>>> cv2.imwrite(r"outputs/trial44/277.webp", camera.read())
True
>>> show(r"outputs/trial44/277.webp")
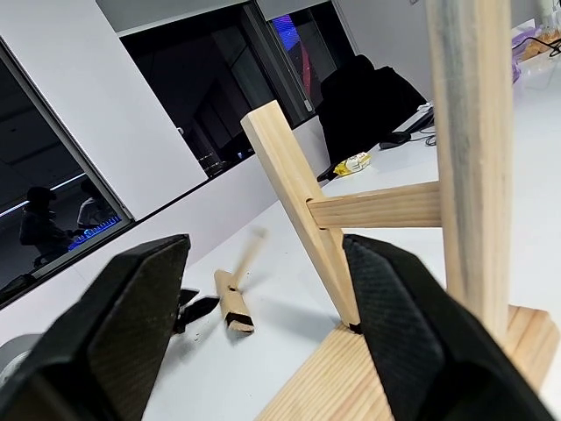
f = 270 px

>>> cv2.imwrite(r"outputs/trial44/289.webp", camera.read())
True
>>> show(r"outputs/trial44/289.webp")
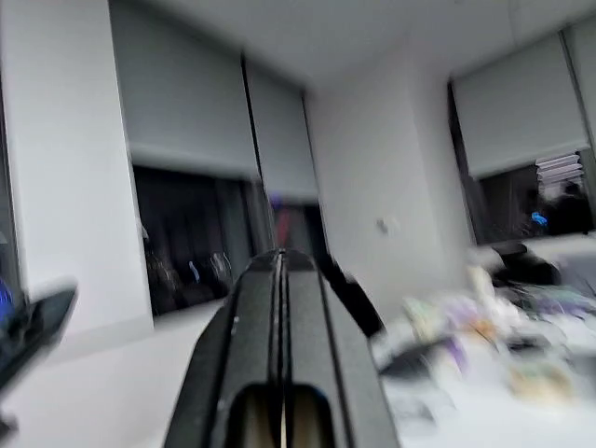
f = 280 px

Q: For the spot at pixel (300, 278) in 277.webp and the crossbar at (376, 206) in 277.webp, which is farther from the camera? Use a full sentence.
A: Of the pair the spot at pixel (300, 278) in 277.webp and the crossbar at (376, 206) in 277.webp, the one farther out is the spot at pixel (300, 278) in 277.webp.
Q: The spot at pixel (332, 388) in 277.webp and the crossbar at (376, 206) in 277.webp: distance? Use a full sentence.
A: As the crow flies, the spot at pixel (332, 388) in 277.webp to the crossbar at (376, 206) in 277.webp is 14 cm.
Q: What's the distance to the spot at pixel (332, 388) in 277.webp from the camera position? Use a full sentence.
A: Measured from the camera, the spot at pixel (332, 388) in 277.webp is 21 cm away.
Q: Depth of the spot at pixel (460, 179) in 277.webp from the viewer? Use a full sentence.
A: The spot at pixel (460, 179) in 277.webp appears at a camera distance of 12 cm.
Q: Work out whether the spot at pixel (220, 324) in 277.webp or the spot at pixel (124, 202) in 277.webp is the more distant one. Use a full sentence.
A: Of the spot at pixel (220, 324) in 277.webp and the spot at pixel (124, 202) in 277.webp, the camera is farther from the spot at pixel (124, 202) in 277.webp.
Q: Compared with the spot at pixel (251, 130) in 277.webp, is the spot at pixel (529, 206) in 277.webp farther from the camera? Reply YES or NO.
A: YES.
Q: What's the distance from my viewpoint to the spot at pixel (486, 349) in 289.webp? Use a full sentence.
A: The depth of the spot at pixel (486, 349) in 289.webp is 99 cm.
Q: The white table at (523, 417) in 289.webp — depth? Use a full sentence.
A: Relative to the camera, the white table at (523, 417) in 289.webp sits at a depth of 61 cm.
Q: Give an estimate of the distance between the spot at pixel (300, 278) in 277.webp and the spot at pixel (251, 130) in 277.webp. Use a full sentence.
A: distance from the spot at pixel (300, 278) in 277.webp to the spot at pixel (251, 130) in 277.webp is roughly 27 cm
